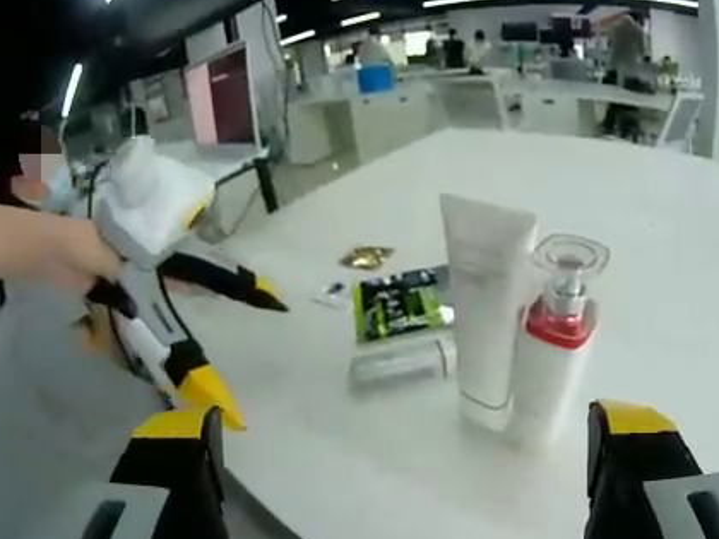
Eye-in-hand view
Is the white tube located at <481, 308> further back in the scene than the pump bottle located at <557, 341>?
Answer:
yes
Which is at a greater distance from the camera, point <632, 411> or point <358, 19>?
Answer:
point <358, 19>
What distance is point <291, 36> from the camera at in mm? No need to be exact. Number only.
Answer:
4464
How far off is the white tube located at <481, 308> from the pump bottle located at <557, 341> in mm? No need to be exact. Number only.
Answer:
51
Does the gap between the lens and point <574, 313> exceed 240 millimetres?
Answer:
no
distance point <440, 223> and point <632, 411>
(in mm) No need to be exact. Number only.
Answer:
526
